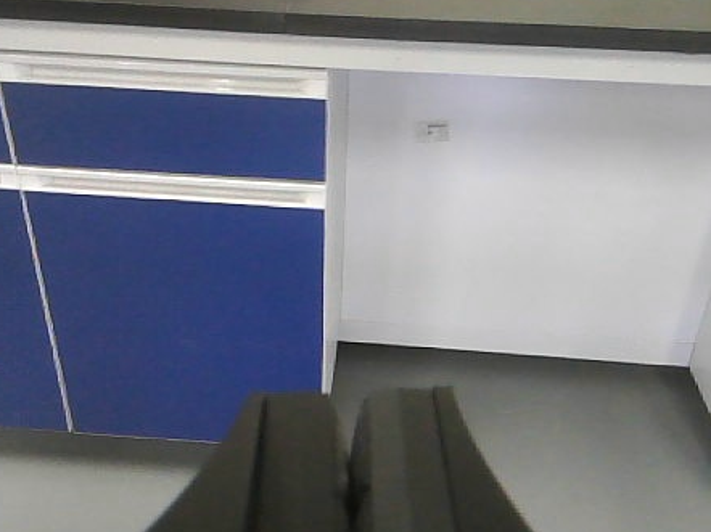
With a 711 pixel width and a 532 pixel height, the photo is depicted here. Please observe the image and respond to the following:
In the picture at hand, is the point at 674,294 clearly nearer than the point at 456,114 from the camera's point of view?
No

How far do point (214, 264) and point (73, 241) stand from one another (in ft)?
0.617

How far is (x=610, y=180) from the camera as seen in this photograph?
1.304 metres

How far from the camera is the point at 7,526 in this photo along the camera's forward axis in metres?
1.151

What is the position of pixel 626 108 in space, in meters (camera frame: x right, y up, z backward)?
(0.422, 0.246, -1.238)

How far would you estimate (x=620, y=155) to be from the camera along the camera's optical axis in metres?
1.278

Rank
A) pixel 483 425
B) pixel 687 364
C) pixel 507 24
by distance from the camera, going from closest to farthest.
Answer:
pixel 507 24 → pixel 483 425 → pixel 687 364

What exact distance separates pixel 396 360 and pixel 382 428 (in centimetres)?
137.1

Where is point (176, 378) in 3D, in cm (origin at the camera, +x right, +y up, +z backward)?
(-26.0, -16.4, -115.9)

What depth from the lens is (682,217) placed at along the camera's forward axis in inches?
52.30

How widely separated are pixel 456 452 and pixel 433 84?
46.88 inches

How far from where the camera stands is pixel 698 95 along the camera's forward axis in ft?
3.998

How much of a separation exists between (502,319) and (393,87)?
485 millimetres

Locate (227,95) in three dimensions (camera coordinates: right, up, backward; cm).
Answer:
(-14.9, 20.0, -92.5)

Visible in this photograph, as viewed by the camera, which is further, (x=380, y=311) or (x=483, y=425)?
(x=380, y=311)

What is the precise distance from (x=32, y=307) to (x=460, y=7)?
2.282ft

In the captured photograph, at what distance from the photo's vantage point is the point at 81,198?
3.314 ft

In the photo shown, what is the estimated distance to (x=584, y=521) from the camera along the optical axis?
1.175 m

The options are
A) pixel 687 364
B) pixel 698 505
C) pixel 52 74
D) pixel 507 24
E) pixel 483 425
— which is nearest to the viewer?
pixel 507 24

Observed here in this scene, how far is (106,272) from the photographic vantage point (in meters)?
1.067

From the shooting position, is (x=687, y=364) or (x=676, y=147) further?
(x=687, y=364)

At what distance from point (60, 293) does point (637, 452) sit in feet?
3.018

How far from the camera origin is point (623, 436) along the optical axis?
1.320m
